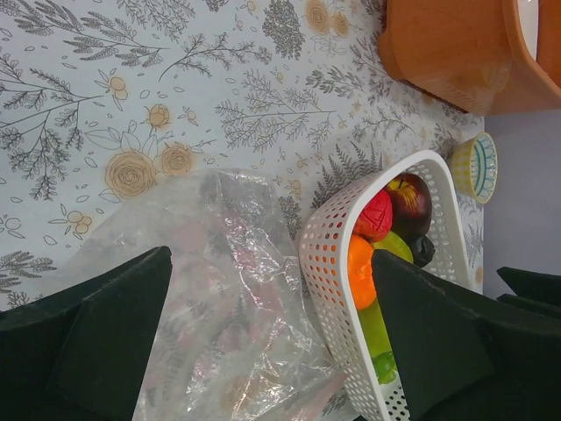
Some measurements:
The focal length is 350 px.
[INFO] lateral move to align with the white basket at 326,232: Right: 53 mm.
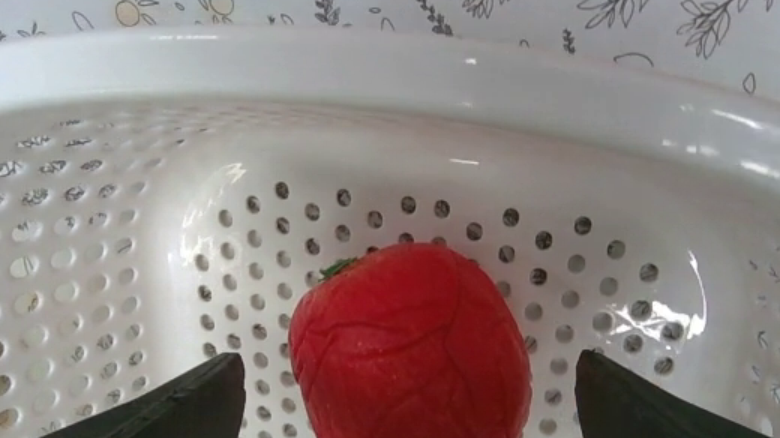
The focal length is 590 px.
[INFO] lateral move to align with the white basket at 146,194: Left: 87 mm.
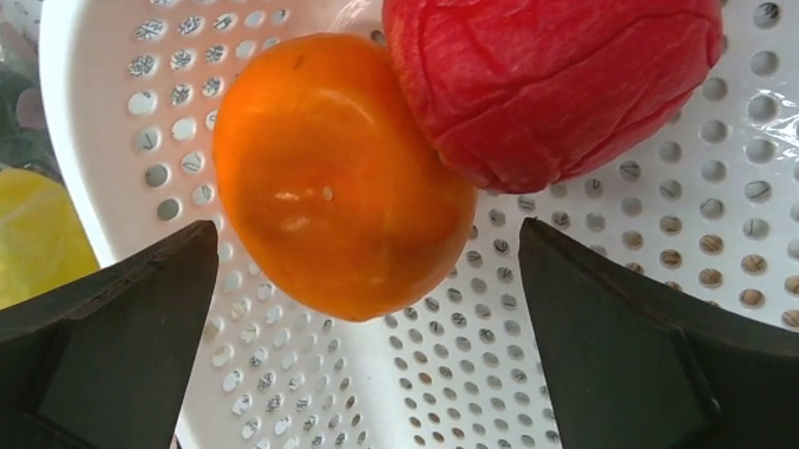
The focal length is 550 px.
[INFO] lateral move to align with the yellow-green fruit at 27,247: Left: 136 mm.
